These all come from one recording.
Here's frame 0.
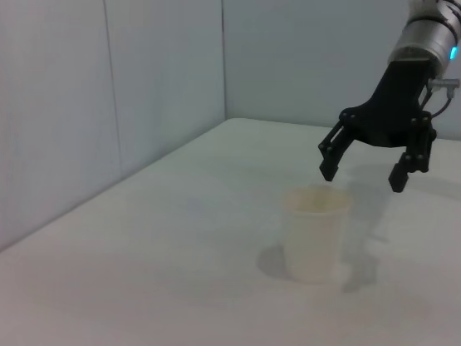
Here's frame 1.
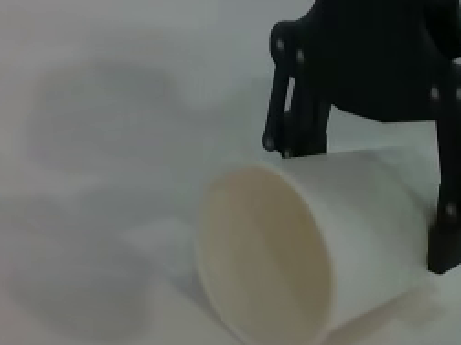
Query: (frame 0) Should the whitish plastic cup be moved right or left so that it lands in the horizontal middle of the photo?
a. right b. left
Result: b.
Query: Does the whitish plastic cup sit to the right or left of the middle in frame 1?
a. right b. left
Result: a.
